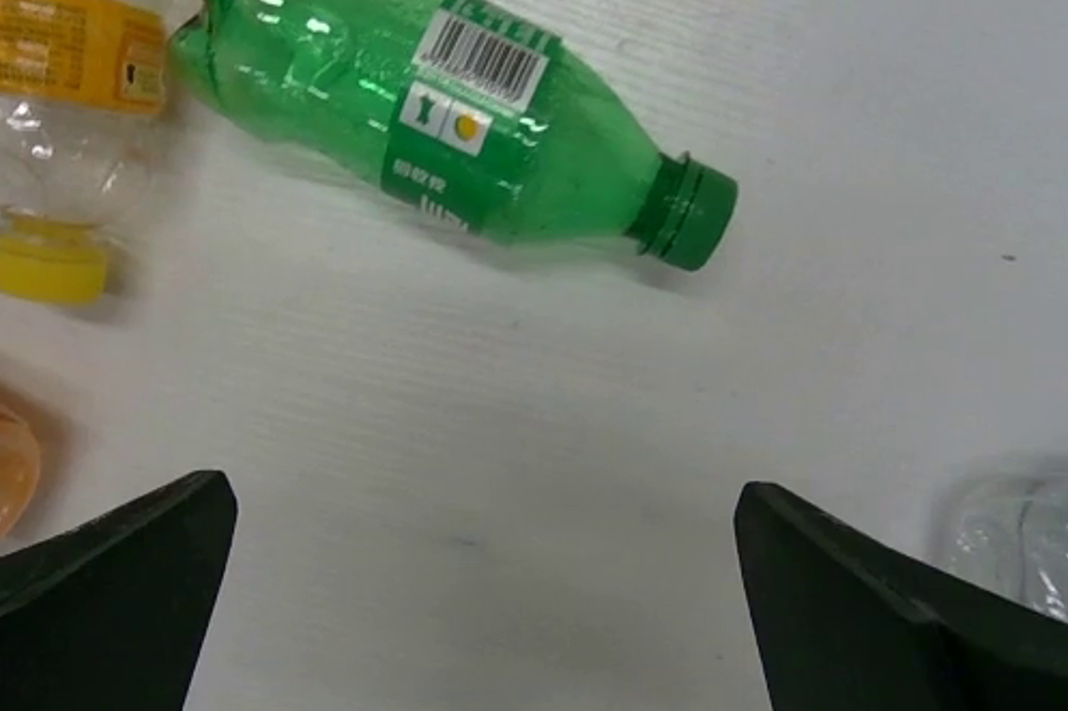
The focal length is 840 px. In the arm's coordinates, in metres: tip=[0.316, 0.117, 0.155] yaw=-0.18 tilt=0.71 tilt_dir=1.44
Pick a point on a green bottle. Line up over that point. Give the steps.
Green bottle: at (342, 54)
Spot straight below the gripper: (517, 382)
Gap right in the image ≈ -0.043 m
Gap up in the image ≈ 0.094 m
Image right, in the arm's axes = (cos(yaw), sin(yaw)) = (cos(-0.18), sin(-0.18)) = (0.984, -0.179)
Image up, in the arm's axes = (-sin(yaw), cos(yaw)) = (0.179, 0.984)
Move = gap right × image right + gap up × image up = -0.043 × (0.984, -0.179) + 0.094 × (0.179, 0.984) = (-0.025, 0.100) m
Target = tip + move = (0.316, 0.117) + (-0.025, 0.100) = (0.291, 0.217) m
Distance to move = √((-0.025)² + 0.100²) = 0.103 m
Lined up already (within 0.02 m)? 0.103 ≥ 0.02, so no
